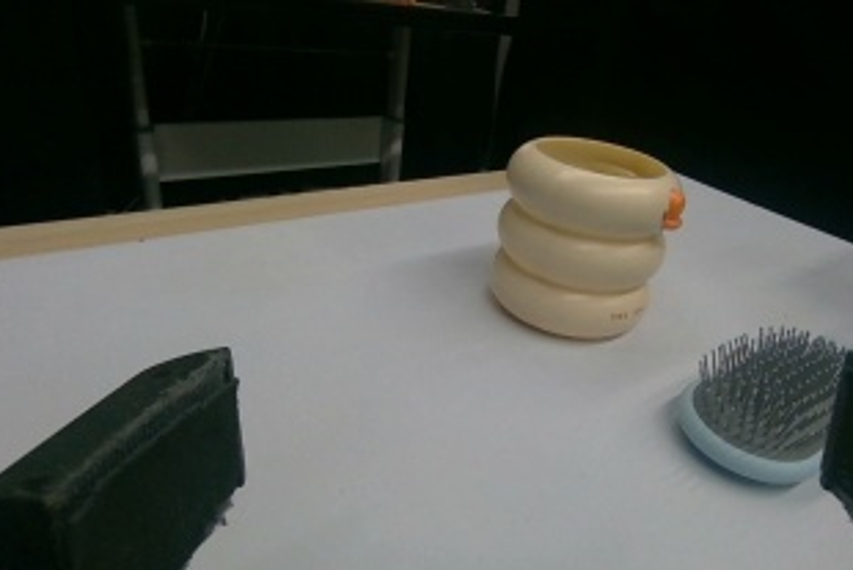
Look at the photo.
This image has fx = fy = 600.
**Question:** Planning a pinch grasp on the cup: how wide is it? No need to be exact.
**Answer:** 95 mm.

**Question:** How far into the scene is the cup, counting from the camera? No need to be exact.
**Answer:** 324 mm.

